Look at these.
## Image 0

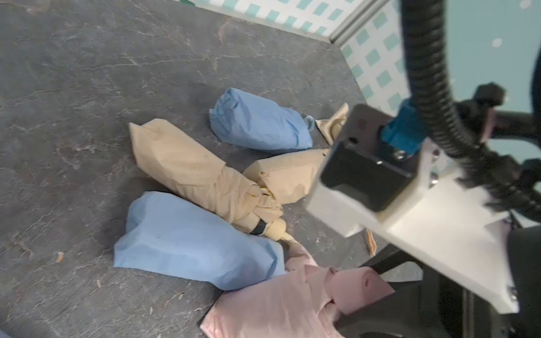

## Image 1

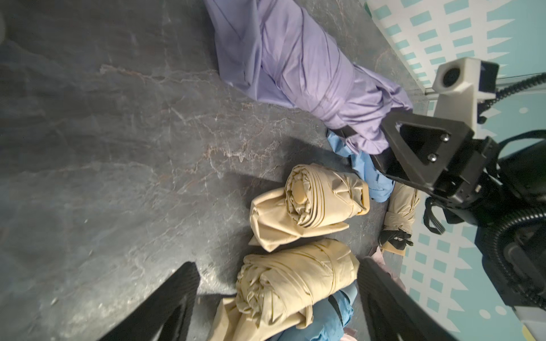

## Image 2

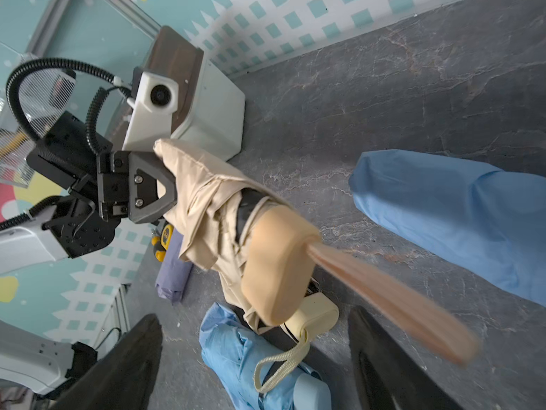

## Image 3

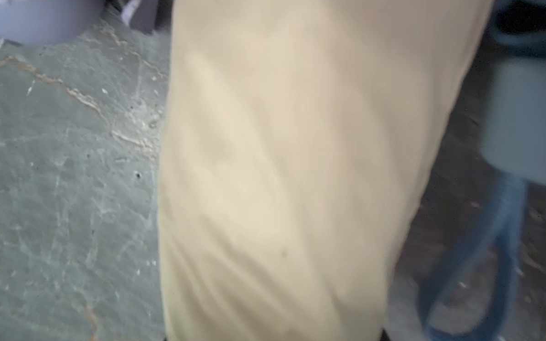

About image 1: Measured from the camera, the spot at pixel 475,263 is 53.9 centimetres away.
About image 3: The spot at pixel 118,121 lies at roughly 12.1 centimetres from the camera.
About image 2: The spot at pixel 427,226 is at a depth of 20.2 centimetres.
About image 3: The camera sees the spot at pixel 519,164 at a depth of 6.8 centimetres.
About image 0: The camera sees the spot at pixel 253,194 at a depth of 34.6 centimetres.
